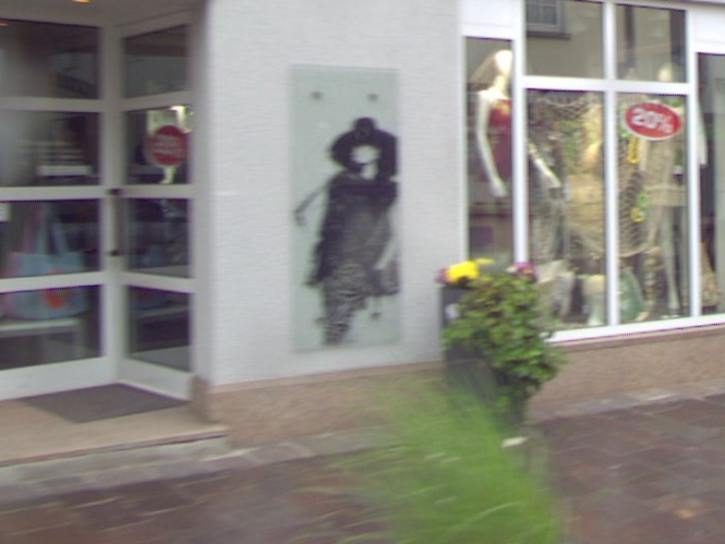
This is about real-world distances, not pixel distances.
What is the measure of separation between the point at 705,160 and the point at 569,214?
3.43 ft

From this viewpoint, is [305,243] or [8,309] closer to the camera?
[305,243]

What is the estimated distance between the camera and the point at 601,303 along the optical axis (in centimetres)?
719

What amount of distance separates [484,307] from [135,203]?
2.50 m

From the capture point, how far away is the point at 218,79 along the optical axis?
225 inches

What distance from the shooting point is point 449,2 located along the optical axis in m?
6.25

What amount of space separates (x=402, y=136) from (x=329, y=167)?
1.54ft

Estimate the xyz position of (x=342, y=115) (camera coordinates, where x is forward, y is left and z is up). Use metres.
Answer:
(6.02, 0.10, 0.84)

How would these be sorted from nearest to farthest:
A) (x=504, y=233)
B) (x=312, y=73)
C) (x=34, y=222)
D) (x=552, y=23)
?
(x=312, y=73)
(x=504, y=233)
(x=34, y=222)
(x=552, y=23)

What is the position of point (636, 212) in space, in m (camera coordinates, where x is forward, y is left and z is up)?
(9.16, -2.38, 0.49)

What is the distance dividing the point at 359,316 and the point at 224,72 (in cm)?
148

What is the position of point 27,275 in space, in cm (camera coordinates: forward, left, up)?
(668, 192, 0)

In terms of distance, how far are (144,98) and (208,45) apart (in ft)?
3.38

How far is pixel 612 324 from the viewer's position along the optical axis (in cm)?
694

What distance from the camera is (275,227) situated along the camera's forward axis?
5888 millimetres

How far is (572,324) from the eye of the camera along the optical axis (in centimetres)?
709

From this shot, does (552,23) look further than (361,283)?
Yes

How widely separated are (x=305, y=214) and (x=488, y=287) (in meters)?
1.07

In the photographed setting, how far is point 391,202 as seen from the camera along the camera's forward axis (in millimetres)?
6146

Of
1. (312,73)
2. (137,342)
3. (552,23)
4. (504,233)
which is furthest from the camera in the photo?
(552,23)

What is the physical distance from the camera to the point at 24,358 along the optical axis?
8.18 metres

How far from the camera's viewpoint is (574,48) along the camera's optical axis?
34.7ft

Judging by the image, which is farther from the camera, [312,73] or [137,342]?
[137,342]
